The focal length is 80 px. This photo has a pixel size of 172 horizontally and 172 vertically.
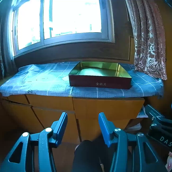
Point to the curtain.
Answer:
(149, 43)

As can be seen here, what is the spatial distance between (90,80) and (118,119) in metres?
0.234

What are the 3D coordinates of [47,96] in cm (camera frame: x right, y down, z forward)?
(-17.8, 4.9, 34.1)

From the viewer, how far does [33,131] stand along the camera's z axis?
0.762m

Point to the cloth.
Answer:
(42, 84)

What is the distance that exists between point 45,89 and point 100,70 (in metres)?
0.383

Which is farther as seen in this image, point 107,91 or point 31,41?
point 31,41

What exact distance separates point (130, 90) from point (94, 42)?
538 mm

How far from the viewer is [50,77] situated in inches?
18.12

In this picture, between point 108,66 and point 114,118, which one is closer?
point 114,118

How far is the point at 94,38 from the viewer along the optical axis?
2.285 ft

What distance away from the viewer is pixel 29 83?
0.405 m

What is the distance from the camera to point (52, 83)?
0.385 metres

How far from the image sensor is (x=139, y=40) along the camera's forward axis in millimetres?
454

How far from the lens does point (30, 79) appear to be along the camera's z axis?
457 mm

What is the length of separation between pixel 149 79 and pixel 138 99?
0.204 m

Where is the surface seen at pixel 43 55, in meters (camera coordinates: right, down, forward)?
(-0.465, -0.342, 0.770)

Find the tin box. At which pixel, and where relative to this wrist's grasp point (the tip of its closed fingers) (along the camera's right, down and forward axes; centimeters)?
(100,82), offset (6.2, -5.8, 19.9)

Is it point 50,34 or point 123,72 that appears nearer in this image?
point 123,72

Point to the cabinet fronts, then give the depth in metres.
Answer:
(105, 109), 0.330 metres

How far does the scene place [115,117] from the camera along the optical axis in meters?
0.352
